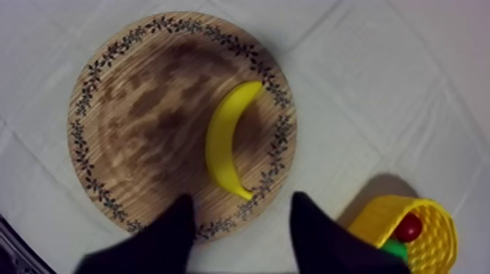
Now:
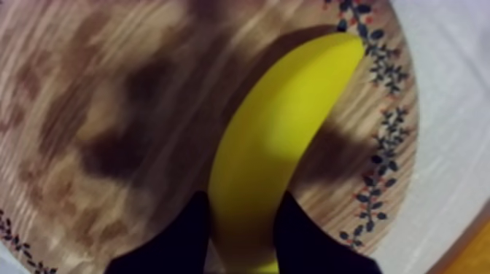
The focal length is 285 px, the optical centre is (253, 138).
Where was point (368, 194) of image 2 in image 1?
[274, 153]
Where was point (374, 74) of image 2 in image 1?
[275, 100]
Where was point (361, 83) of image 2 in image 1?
[269, 104]
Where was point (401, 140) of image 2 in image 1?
[288, 128]
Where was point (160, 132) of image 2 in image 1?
[190, 113]
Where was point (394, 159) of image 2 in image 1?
[285, 137]
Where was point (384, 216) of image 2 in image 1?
[283, 166]
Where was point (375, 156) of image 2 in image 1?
[276, 134]
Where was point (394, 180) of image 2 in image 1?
[287, 147]
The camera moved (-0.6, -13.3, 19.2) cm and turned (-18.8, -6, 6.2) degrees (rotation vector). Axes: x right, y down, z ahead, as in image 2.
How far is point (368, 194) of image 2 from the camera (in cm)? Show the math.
Same point in image 1: (274, 153)
Lens distortion: too large to triangulate
Depth ≈ 14.8 cm
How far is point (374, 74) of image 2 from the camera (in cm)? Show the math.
Same point in image 1: (275, 100)
Lens distortion: too large to triangulate
Depth ≈ 12.5 cm
